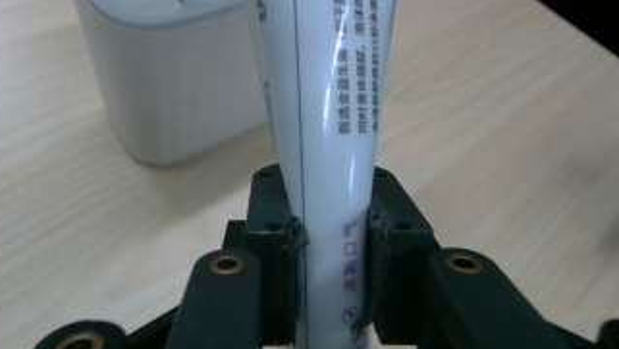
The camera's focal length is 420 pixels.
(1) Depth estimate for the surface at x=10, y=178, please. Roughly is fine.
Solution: I'd say 23 centimeters.
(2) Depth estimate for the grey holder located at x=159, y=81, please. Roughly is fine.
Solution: I'd say 19 centimeters.
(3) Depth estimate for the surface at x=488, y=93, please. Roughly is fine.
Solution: I'd say 37 centimeters.
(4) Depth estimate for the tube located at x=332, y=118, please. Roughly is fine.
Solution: I'd say 8 centimeters.
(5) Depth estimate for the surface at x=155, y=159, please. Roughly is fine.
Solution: I'd say 25 centimeters.
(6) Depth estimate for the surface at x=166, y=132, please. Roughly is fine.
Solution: I'd say 23 centimeters.
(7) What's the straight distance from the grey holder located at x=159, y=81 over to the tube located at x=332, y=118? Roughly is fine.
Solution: Roughly 14 centimeters.
